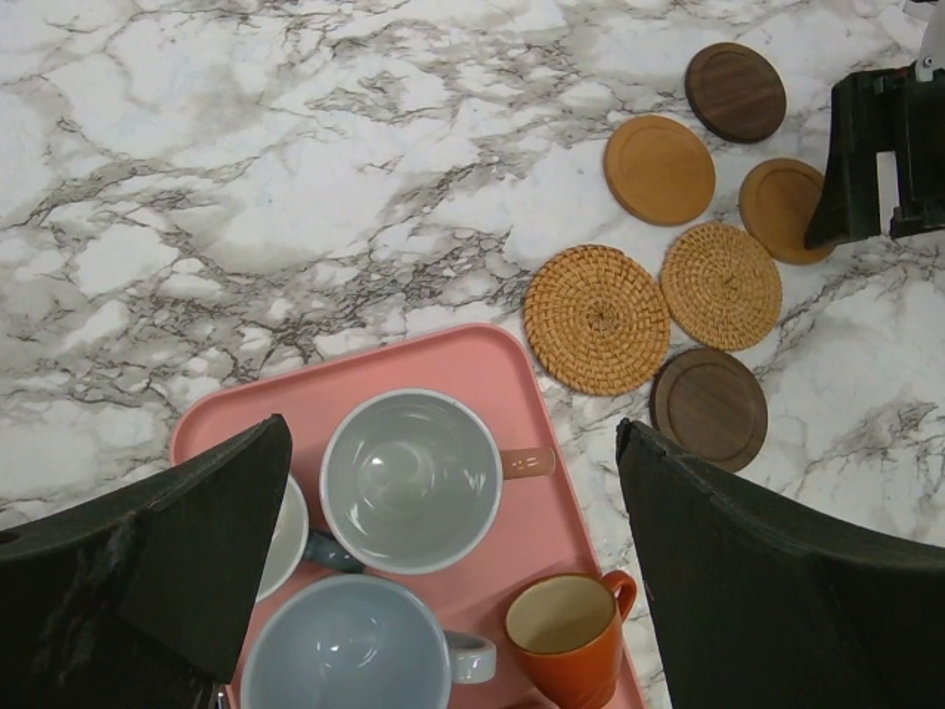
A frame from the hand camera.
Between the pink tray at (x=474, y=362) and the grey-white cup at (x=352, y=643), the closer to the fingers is the grey-white cup.
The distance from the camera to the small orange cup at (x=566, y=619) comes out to 32.7 cm.
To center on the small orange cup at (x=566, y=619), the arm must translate right.
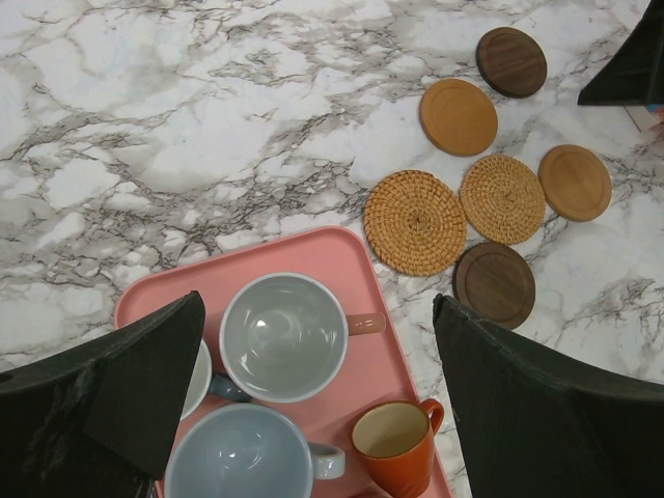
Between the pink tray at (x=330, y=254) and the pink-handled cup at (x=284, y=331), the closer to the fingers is the pink-handled cup.
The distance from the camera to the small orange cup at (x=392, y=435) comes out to 32.7 cm.
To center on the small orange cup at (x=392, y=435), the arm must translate right.
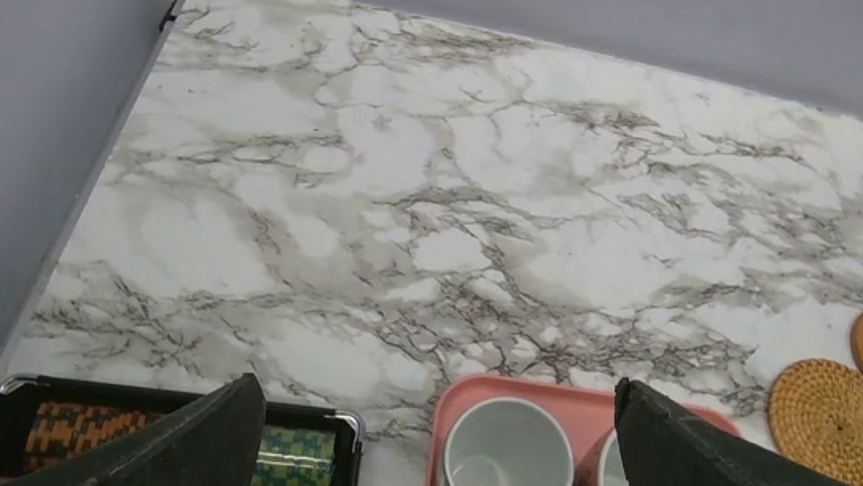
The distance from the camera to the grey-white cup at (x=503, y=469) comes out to 37.8 cm.
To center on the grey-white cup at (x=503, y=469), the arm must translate right.
